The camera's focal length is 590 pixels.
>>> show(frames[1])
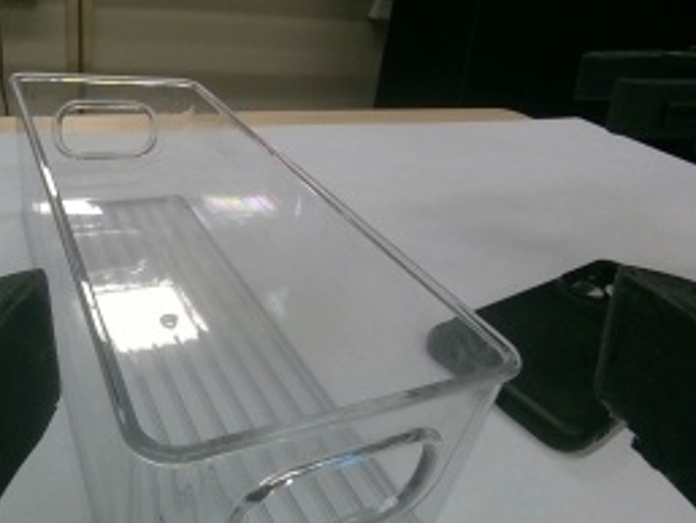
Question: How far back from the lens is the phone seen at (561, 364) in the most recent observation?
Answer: Roughly 27.1 cm from the viewpoint.

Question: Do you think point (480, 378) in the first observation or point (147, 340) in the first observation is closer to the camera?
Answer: Point (480, 378) in the first observation, it seems.

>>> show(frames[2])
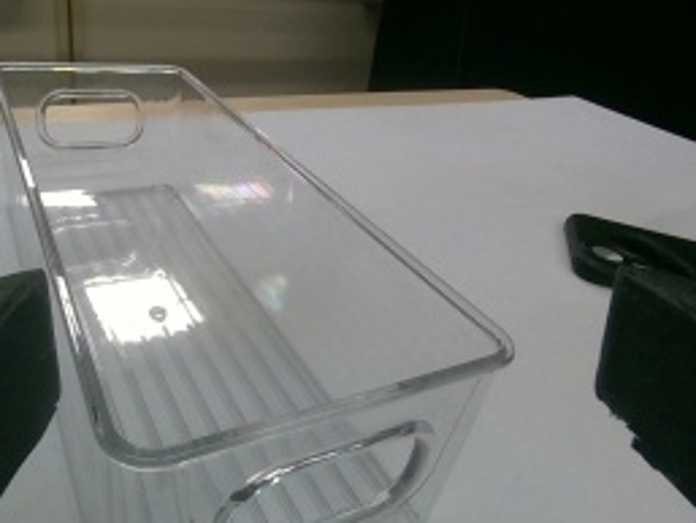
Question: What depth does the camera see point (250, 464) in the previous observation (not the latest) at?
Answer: Looks like 12.0 cm.

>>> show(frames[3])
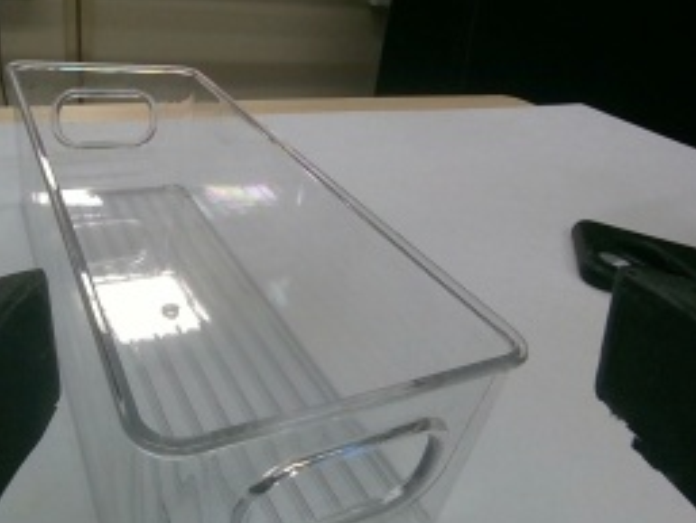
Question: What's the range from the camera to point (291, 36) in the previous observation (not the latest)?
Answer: Roughly 175.6 cm from the viewpoint.

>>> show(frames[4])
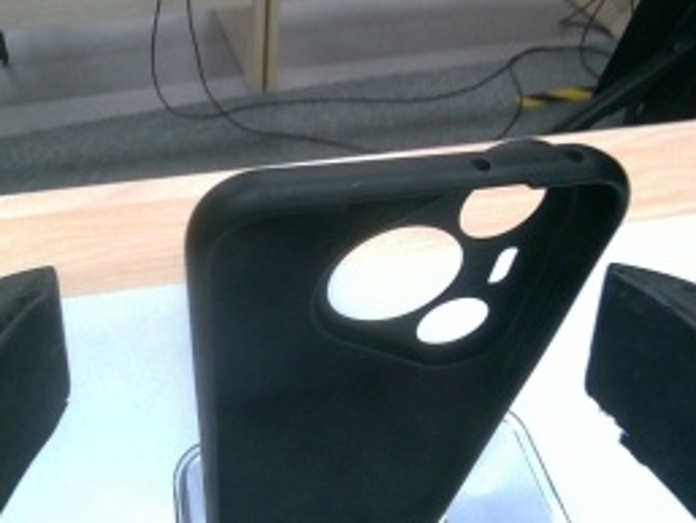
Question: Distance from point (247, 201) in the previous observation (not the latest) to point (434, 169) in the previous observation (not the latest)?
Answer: Around 22.4 cm, point to point.

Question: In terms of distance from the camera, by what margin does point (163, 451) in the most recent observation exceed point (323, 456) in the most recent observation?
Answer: Roughly 6.8 cm farther from the camera.

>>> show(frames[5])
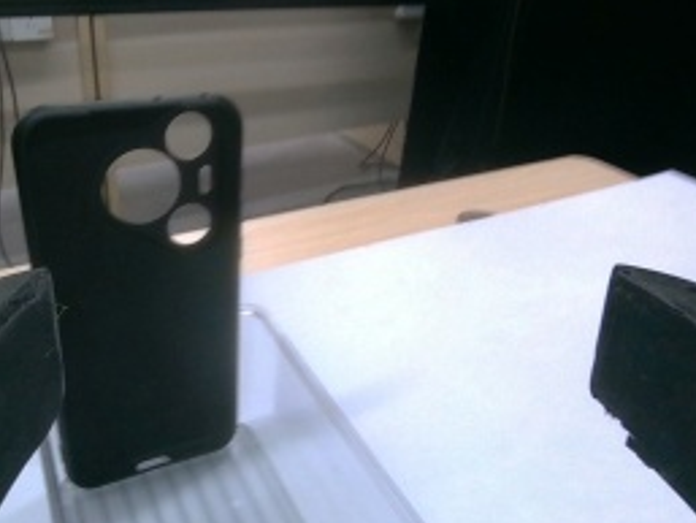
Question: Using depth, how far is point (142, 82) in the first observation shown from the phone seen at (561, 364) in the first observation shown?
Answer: approx 25.0 cm

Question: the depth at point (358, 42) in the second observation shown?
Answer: Somewhere near 191.4 cm.

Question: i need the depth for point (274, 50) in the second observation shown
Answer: 174.3 cm from the camera.

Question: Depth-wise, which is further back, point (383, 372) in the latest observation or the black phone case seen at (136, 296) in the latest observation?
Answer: Farther: point (383, 372) in the latest observation

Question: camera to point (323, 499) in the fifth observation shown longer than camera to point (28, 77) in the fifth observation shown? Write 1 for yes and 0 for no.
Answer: 0

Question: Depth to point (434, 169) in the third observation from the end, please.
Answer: Its depth is about 46.8 cm.

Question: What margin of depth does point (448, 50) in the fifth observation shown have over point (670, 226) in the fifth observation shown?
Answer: Point (448, 50) in the fifth observation shown is farther by 86.5 cm.

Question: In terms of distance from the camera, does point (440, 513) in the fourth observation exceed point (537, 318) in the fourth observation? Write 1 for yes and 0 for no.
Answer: 1

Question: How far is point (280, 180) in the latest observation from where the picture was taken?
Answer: Point (280, 180) in the latest observation sits about 212.9 cm away.

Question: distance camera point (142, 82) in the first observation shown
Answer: Its depth is about 30.5 cm.

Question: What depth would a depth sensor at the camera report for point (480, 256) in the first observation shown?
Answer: Approximately 37.6 cm.

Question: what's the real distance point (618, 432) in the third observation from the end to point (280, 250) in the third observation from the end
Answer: My estimate is 15.6 cm.

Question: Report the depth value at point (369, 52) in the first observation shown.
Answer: It's about 193.3 cm away.

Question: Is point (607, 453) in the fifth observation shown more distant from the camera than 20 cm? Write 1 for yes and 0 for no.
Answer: 1

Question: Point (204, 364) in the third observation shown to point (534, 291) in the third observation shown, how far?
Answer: Roughly 19.1 cm.

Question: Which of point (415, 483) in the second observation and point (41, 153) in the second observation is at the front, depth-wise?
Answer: It's point (415, 483) in the second observation.

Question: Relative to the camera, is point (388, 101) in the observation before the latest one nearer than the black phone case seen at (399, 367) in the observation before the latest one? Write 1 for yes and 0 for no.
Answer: 0

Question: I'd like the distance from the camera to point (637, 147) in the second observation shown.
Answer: It's roughly 60.0 cm from the lens.

